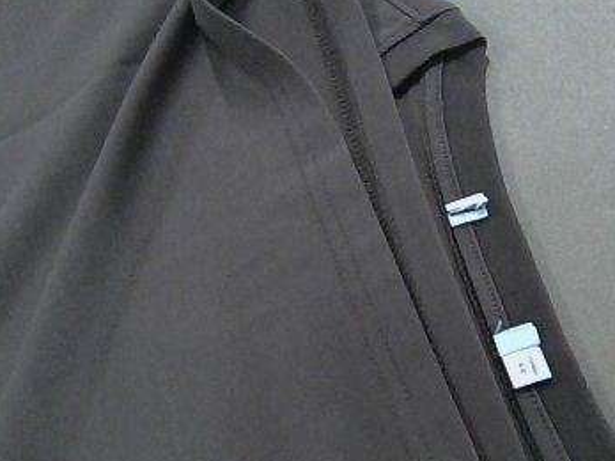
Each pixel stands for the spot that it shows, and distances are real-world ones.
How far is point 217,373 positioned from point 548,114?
14.6 cm

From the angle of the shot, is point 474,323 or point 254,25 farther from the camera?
point 254,25

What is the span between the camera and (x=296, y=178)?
0.308 m

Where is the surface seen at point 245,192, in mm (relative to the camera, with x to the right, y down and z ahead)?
(-23, -14, 317)

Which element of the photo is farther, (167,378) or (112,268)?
(112,268)

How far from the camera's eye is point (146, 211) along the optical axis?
0.334 meters

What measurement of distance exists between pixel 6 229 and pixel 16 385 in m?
0.072

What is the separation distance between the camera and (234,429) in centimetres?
28.0

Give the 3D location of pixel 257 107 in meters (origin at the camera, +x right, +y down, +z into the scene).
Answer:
(-0.019, -0.048, 0.330)

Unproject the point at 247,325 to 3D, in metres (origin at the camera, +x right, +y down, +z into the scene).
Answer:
(-0.022, 0.034, 0.293)

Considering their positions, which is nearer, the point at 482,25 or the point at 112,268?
the point at 482,25

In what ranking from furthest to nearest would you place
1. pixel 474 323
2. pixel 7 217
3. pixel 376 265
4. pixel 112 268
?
pixel 7 217 > pixel 112 268 > pixel 376 265 > pixel 474 323

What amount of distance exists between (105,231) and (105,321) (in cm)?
3.8

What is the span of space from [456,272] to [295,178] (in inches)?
2.96

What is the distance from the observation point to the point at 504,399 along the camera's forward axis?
245mm

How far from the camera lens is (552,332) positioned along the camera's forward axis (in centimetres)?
24.7

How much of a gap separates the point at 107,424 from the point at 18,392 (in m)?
0.041

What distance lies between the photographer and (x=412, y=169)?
0.285 metres

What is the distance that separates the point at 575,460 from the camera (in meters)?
0.229

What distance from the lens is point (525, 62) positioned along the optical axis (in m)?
0.291

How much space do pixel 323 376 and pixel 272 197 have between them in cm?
7.4

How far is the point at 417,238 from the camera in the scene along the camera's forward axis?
275mm

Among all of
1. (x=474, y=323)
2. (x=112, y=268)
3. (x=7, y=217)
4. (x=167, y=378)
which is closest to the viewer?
(x=474, y=323)
